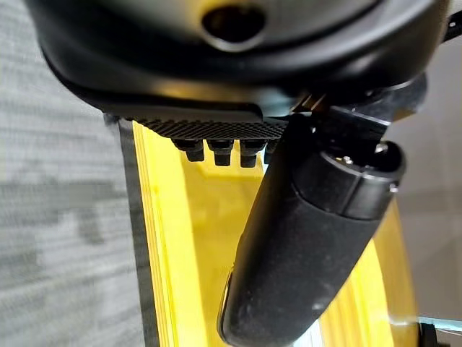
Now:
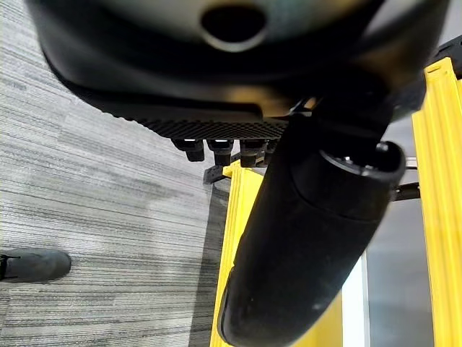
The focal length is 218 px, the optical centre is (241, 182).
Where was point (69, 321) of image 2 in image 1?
out of view
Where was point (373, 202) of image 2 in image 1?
on the gripper
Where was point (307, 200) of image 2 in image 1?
on the gripper
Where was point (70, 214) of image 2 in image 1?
out of view
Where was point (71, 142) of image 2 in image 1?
out of view
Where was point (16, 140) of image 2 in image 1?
out of view
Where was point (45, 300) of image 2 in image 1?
out of view
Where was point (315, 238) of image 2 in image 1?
on the gripper
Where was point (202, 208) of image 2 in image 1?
[114, 152]
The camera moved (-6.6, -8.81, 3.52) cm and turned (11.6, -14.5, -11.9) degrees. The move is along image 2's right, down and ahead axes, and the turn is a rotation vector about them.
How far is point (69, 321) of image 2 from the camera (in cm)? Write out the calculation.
In image 1: out of view, so can't triangulate
Depth ≈ 46.6 cm
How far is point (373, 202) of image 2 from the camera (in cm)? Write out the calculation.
In image 1: it moves with the camera, so can't triangulate
Depth ≈ 6.3 cm
